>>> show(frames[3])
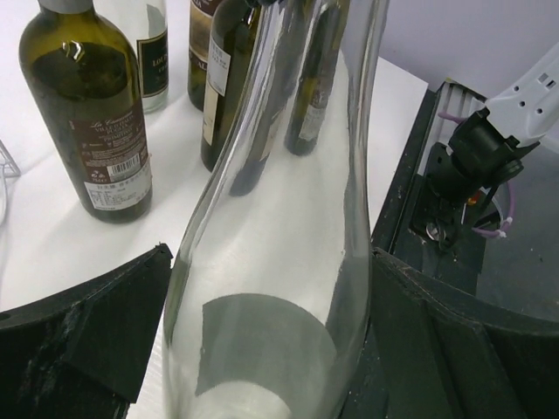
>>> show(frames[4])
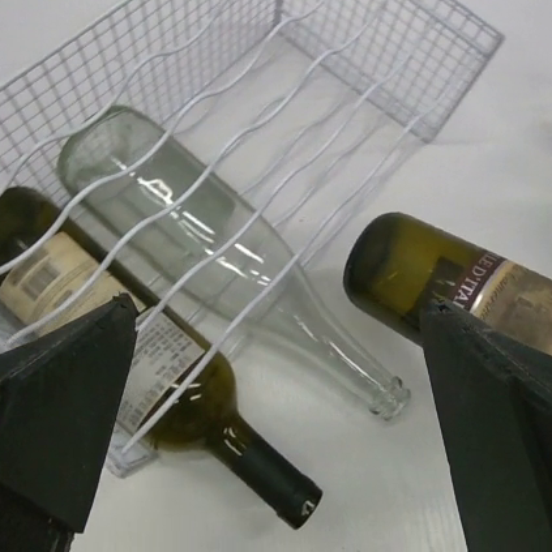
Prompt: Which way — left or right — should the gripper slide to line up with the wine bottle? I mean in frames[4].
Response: left

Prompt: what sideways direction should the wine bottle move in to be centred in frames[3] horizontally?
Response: right

